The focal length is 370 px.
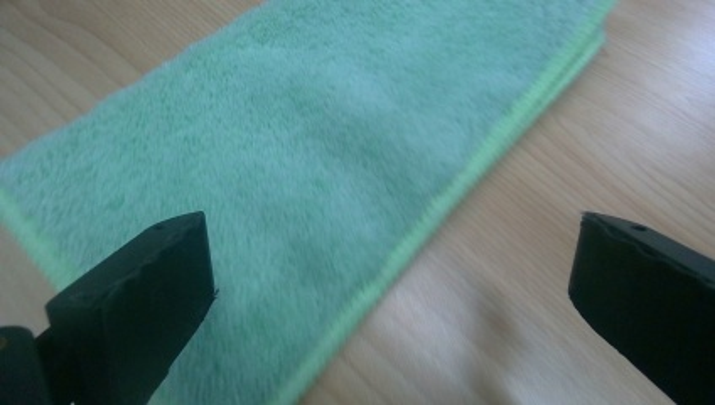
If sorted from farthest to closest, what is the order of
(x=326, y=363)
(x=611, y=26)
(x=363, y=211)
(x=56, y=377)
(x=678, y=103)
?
(x=611, y=26) > (x=678, y=103) > (x=363, y=211) > (x=326, y=363) > (x=56, y=377)

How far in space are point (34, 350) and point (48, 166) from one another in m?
0.12

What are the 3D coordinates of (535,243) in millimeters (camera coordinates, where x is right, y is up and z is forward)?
(64, -15, 130)

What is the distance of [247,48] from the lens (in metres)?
0.17

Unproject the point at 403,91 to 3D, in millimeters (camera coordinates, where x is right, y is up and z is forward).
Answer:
(20, 48, 159)

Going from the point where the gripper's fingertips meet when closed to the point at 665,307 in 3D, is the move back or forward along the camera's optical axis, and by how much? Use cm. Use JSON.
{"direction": "back", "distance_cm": 4.9}

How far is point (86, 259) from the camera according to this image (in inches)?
4.60

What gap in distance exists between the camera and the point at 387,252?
0.13 metres

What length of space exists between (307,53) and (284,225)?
84mm

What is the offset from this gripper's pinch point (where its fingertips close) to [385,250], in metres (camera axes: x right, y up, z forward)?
(0.001, -0.010, 0.016)

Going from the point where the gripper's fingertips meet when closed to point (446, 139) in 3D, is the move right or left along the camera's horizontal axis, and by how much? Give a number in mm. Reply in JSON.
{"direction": "right", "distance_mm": 27}

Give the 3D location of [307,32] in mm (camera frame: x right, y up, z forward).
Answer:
(-23, 79, 170)

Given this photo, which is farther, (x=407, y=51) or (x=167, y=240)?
(x=407, y=51)

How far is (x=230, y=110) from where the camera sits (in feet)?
0.49

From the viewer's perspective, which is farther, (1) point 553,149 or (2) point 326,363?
(1) point 553,149

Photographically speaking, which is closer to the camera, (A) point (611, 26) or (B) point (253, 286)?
(B) point (253, 286)

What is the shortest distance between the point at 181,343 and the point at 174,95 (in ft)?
0.38

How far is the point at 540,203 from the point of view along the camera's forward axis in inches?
5.43

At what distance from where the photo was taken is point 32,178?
13.6cm

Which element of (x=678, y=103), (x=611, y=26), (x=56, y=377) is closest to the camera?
(x=56, y=377)

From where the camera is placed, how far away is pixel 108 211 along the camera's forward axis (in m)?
0.13

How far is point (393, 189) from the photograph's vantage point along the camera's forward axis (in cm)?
13.9

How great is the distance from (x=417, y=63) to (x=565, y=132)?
7.0 cm

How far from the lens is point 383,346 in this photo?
0.11 metres

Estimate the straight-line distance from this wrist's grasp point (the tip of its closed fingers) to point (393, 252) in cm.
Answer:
1.9

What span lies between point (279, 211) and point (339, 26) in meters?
0.10

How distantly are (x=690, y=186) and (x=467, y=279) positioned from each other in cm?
10.0
